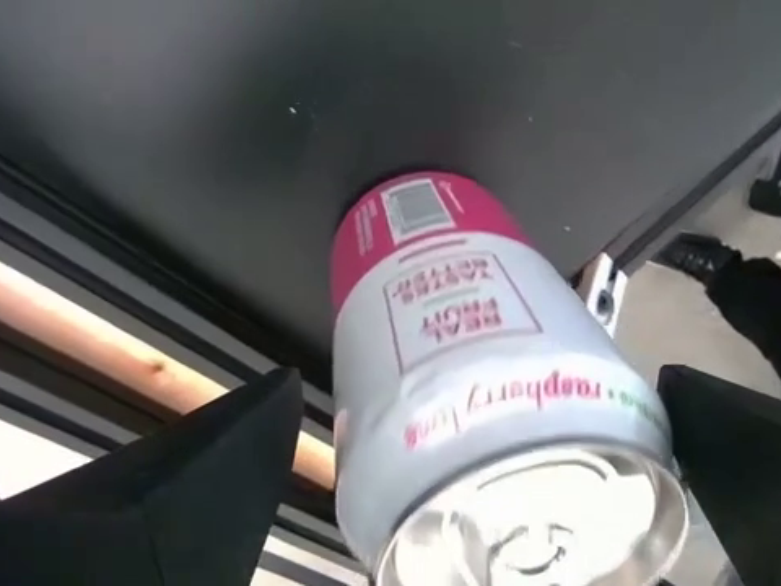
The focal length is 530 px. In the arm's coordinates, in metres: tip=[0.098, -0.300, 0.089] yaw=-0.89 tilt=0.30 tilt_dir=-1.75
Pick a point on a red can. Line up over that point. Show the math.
Red can: at (466, 383)
Spot straight below the gripper: (477, 390)
Error right in the picture ≈ -0.007 m
Error up in the picture ≈ 0.017 m
Picture right, in the arm's axes = (cos(yaw), sin(yaw)) = (cos(-0.89), sin(-0.89)) = (0.629, -0.777)
Picture up, in the arm's axes = (-sin(yaw), cos(yaw)) = (0.777, 0.629)
Move = error right × picture right + error up × picture up = -0.007 × (0.629, -0.777) + 0.017 × (0.777, 0.629) = (0.009, 0.016) m
Target = tip + move = (0.098, -0.300) + (0.009, 0.016) = (0.107, -0.284) m
Length of the move = √(0.009² + 0.016²) = 0.018 m
Lined up already (within 0.02 m)? 0.018 < 0.02, so yes
